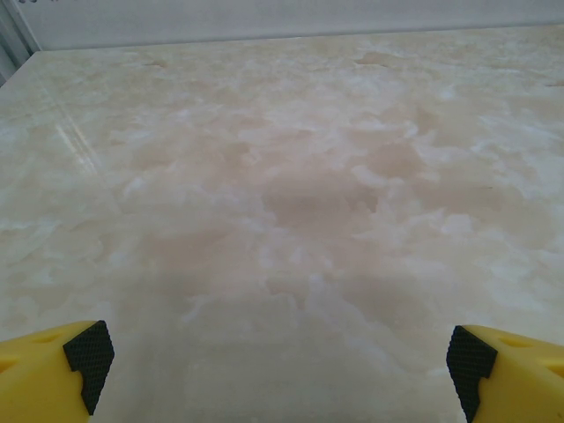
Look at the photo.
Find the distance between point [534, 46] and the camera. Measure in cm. 32.6 cm
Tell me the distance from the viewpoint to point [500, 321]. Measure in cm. 16.2 cm
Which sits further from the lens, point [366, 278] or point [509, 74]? point [509, 74]
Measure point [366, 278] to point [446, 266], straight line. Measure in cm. 4.4 cm
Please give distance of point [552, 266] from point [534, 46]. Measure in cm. 25.9 cm
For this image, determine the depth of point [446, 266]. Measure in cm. 18.2 cm
